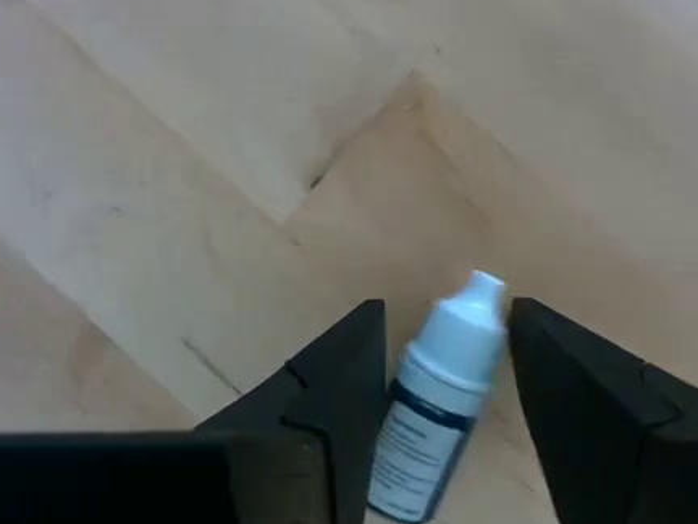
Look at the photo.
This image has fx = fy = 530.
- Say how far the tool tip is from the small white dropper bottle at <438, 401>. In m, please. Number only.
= 0.017
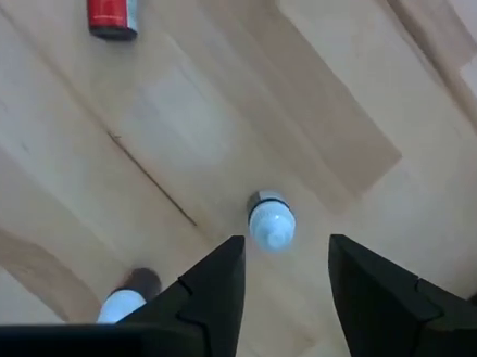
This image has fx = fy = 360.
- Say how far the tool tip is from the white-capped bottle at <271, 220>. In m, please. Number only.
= 0.025
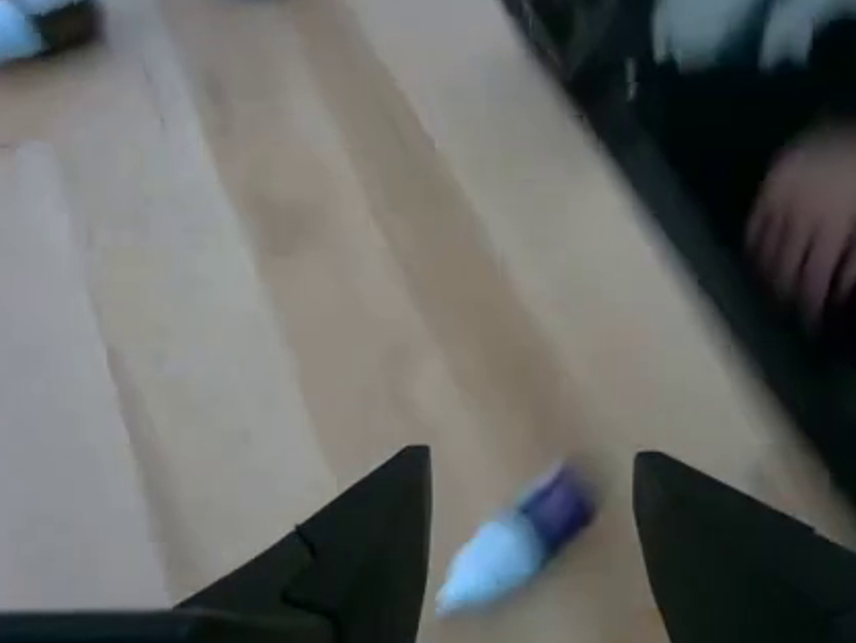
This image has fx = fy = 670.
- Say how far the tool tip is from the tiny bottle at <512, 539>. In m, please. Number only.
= 0.063
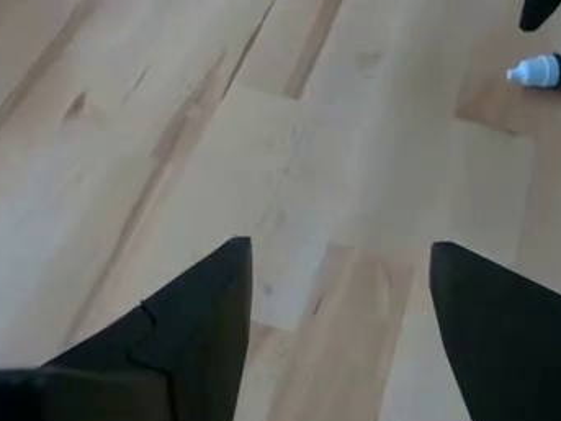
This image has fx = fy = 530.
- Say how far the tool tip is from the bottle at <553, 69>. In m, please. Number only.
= 0.235
